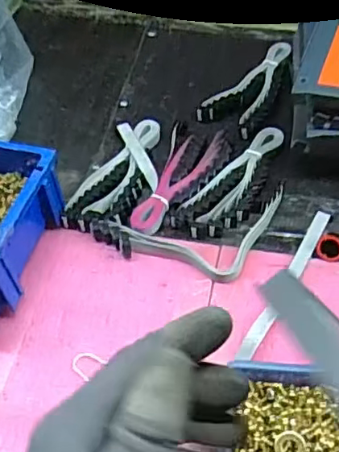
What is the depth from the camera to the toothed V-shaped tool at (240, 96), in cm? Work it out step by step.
Opposite edges: (197, 121), (291, 45)
True span across the view ≈ 13.5 cm
Span in the image = √((291 − 197)² + (121 − 45)²) = 121 px
Focal length ≈ 570 px
Depth = focal length × true span / span in the image = 570 × 13.5 / 121 = 63.6 cm
